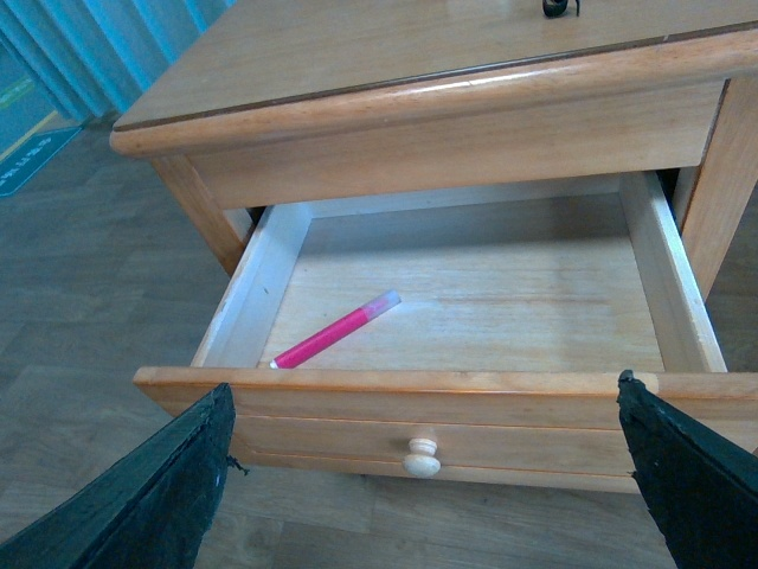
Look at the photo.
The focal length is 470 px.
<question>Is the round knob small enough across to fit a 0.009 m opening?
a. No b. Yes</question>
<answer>a</answer>
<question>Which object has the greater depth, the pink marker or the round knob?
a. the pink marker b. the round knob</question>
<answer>a</answer>
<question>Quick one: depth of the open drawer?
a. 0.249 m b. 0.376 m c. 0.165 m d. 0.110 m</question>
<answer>a</answer>
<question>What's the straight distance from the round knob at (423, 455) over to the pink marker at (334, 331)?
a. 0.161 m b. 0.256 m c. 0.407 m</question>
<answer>a</answer>
